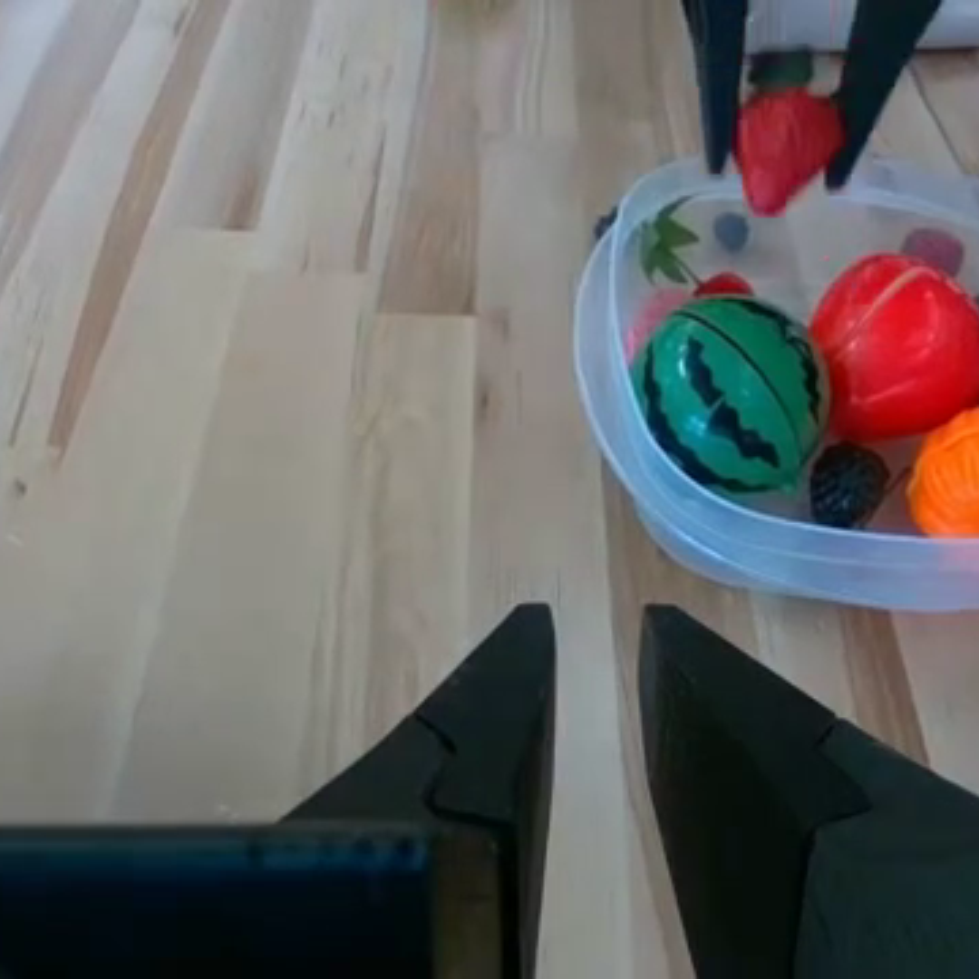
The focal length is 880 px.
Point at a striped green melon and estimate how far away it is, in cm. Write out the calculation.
Pixel: (727, 365)
Edges: (656, 332), (811, 452)
Size in pixels = √((811 - 656)² + (452 - 332)²) = 196 px
True size ≈ 5.4 cm
Distance from the camera = focal length × true size / size in pixels = 880 × 5.4 / 196 = 24.2 cm
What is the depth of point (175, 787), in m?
0.232
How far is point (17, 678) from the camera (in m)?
0.245
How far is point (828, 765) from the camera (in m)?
0.066
